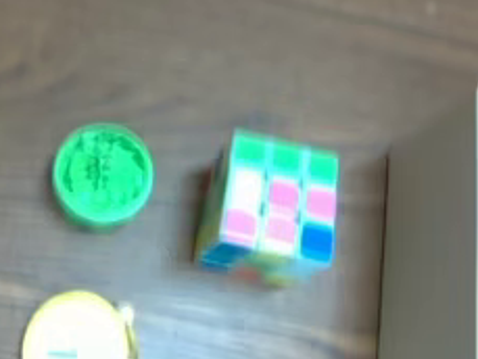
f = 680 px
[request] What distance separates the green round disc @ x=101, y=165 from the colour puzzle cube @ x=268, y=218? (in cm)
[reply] 9.0 centimeters
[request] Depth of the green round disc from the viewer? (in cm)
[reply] 35.0 centimeters
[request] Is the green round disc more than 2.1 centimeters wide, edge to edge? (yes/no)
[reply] yes
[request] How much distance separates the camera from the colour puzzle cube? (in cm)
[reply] 32.2 centimeters
